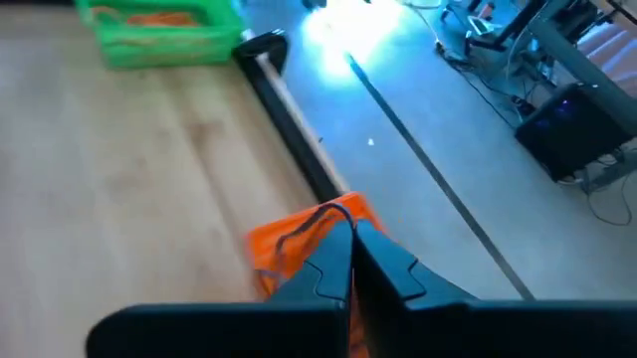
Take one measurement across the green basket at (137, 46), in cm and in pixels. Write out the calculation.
True size ~ 13.7 cm
Edges: (96, 33), (240, 33)
Size in pixels = 240 - 96 = 144 px
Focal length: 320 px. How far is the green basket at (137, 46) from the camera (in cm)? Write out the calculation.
Depth = focal length * true size / size in pixels = 320 * 13.7 / 144 = 30.4 cm
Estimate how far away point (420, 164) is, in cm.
181.3
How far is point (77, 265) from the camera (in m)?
0.23
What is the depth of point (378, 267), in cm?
7.2
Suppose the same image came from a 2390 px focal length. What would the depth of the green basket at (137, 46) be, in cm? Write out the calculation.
Depth = focal length * true size / size in pixels = 2390 * 13.7 / 144 = 227.4 cm
